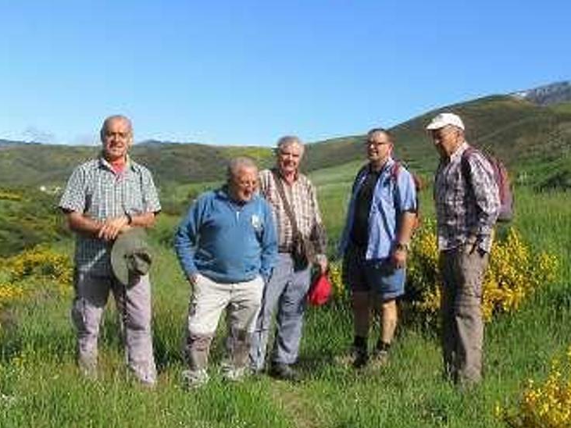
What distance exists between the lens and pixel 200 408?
570 cm

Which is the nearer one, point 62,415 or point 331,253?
point 62,415

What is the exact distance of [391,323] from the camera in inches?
301

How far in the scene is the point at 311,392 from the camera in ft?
22.2

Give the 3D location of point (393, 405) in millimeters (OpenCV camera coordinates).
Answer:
(654, 1166, 5956)

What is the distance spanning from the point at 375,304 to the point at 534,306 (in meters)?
1.45

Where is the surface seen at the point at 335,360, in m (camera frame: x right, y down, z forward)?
(0.40, 1.19, 7.91)

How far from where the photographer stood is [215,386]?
605 cm

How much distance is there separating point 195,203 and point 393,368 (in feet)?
6.54

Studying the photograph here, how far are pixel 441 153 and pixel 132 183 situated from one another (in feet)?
7.05

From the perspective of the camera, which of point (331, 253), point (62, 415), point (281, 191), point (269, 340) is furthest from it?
point (331, 253)

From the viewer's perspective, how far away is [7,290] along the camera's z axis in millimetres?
14605

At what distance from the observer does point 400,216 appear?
7383mm

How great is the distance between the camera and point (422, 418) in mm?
5939

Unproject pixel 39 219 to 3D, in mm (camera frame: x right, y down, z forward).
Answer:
(-14743, 304, 57876)

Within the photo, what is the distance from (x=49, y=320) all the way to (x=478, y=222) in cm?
523

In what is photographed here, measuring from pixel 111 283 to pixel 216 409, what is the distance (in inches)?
53.3

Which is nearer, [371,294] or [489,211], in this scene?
[489,211]

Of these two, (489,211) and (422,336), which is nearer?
(489,211)

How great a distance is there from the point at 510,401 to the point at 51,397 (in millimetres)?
2719

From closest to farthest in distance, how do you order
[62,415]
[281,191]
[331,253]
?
[62,415] → [281,191] → [331,253]

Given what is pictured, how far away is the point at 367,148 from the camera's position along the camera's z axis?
7.50m

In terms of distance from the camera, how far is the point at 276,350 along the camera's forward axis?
7.58 metres
